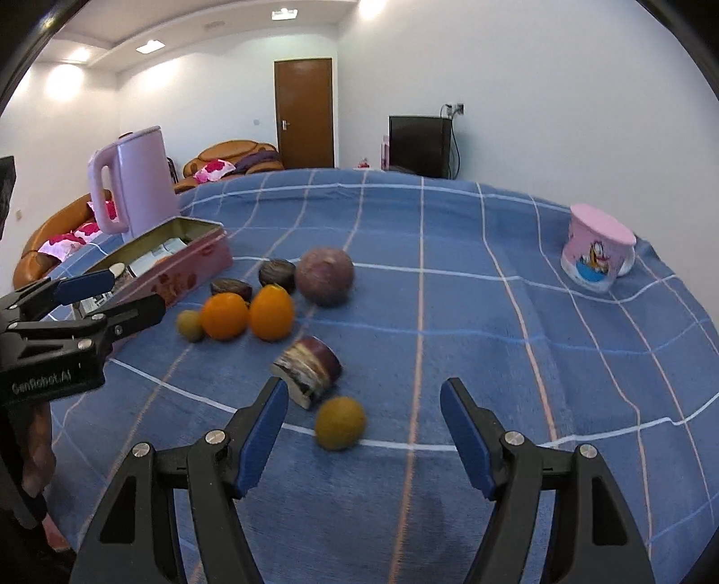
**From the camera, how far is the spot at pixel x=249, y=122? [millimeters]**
3146

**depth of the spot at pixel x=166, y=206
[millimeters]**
401

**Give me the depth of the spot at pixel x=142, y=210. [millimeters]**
358

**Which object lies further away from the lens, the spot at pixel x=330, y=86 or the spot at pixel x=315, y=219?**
spot at pixel x=330, y=86

